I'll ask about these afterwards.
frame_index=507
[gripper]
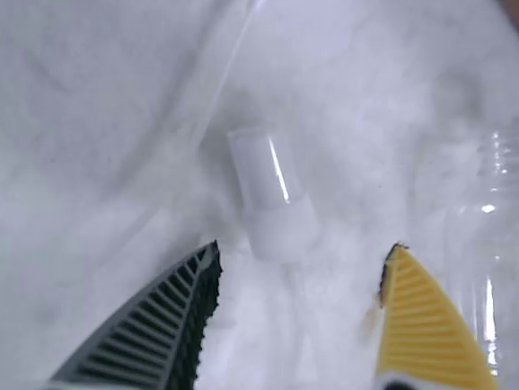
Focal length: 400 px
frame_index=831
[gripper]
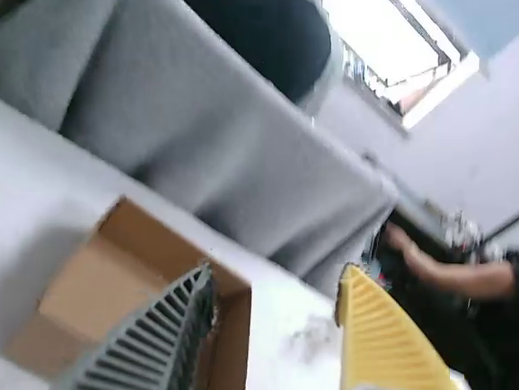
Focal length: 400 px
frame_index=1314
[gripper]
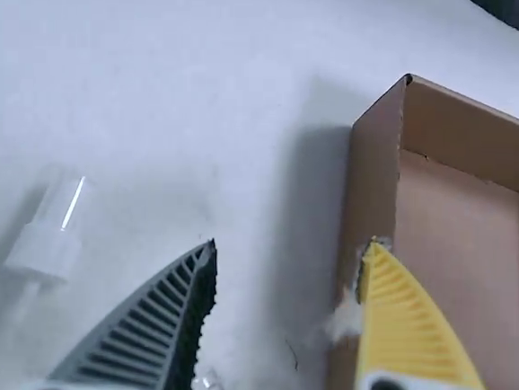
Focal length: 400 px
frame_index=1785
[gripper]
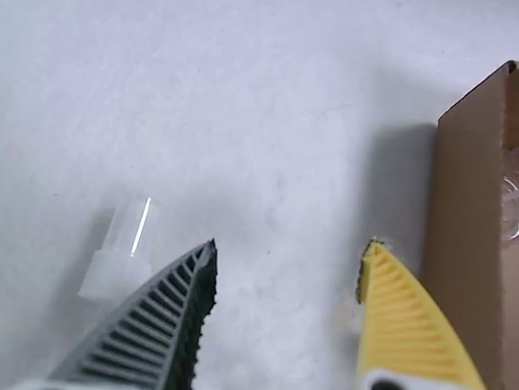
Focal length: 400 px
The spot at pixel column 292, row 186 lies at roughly 19.8 cm from the camera.
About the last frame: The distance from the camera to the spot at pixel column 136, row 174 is 18.3 cm.
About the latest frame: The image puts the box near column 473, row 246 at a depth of 15.9 cm.
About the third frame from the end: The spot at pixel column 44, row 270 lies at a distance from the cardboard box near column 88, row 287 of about 3.8 cm.
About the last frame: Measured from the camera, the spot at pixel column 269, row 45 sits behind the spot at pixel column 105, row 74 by 3.1 cm.
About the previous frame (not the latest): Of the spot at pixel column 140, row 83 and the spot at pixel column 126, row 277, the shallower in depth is the spot at pixel column 126, row 277.
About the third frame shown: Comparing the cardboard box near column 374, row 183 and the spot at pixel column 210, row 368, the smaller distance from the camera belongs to the spot at pixel column 210, row 368.
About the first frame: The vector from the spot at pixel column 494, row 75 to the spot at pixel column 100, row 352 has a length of 15.0 cm.
